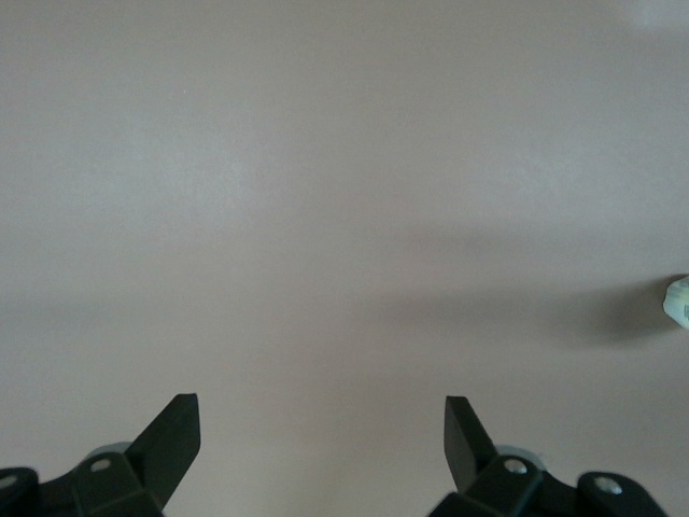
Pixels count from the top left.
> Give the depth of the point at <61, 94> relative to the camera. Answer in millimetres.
496 millimetres
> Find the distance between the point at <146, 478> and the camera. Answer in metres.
0.114 metres
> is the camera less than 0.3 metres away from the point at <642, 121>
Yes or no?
No
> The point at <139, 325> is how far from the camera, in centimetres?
54.1 centimetres
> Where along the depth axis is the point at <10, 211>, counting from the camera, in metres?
0.514 metres
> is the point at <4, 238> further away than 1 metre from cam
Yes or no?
No
